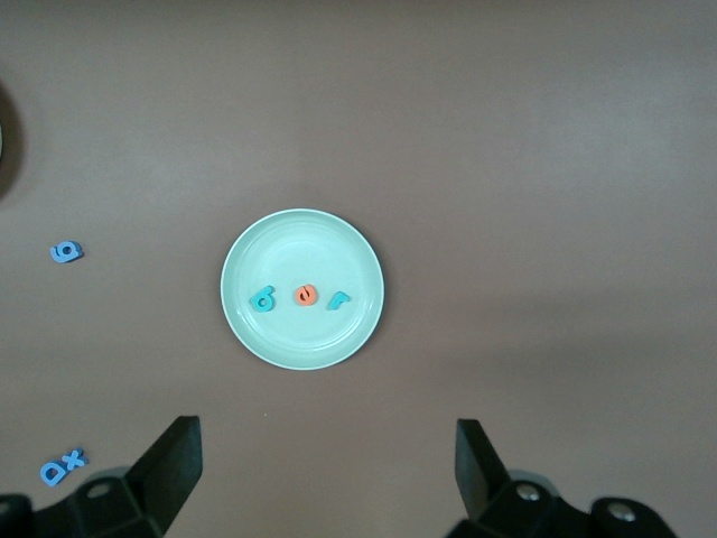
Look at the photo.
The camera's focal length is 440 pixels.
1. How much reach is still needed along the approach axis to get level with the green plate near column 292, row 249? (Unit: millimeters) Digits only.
388
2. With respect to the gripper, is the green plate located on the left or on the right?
left
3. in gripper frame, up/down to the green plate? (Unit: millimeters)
42 up
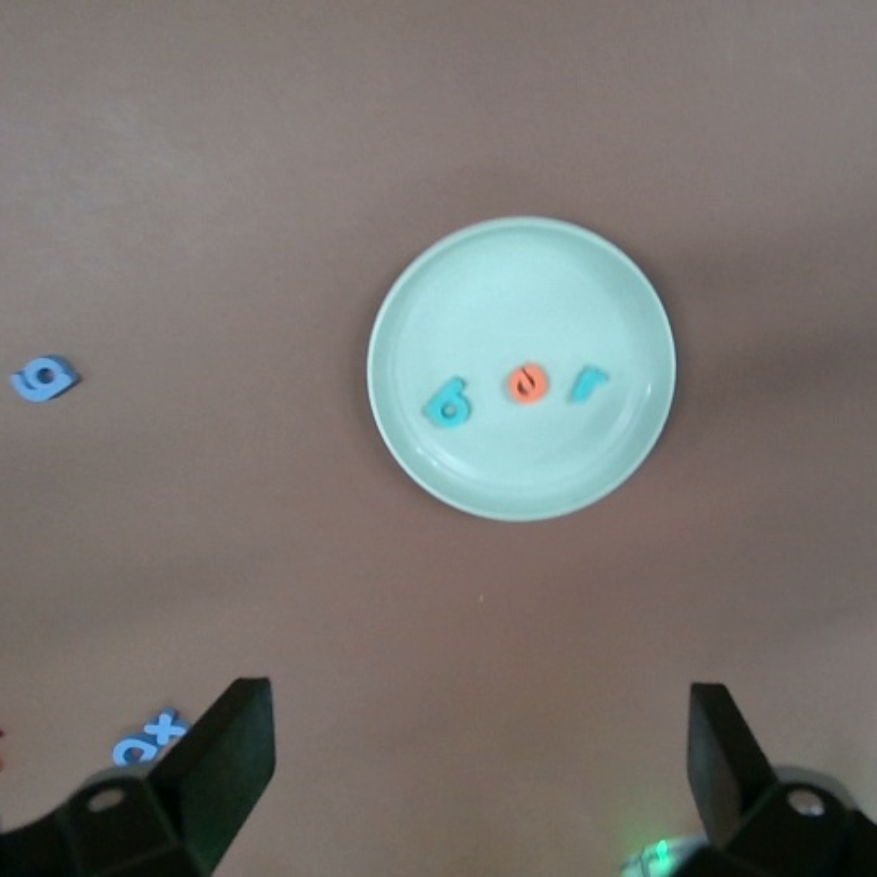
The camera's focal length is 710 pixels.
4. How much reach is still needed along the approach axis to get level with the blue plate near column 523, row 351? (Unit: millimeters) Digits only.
320
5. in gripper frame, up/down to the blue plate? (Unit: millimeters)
83 up
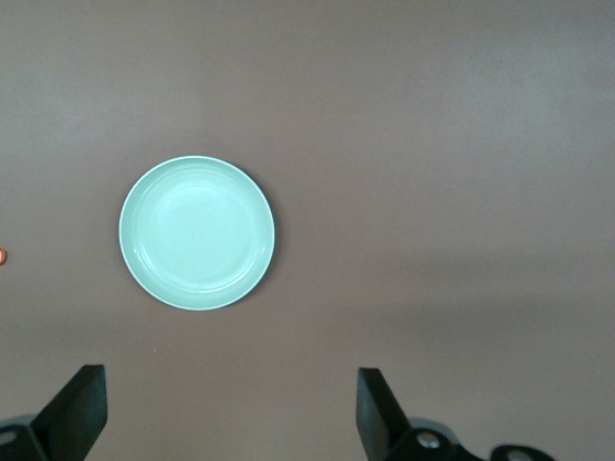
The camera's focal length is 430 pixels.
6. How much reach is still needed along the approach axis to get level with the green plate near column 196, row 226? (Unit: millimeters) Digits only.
405
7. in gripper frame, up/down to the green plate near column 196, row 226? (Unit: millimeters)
7 up
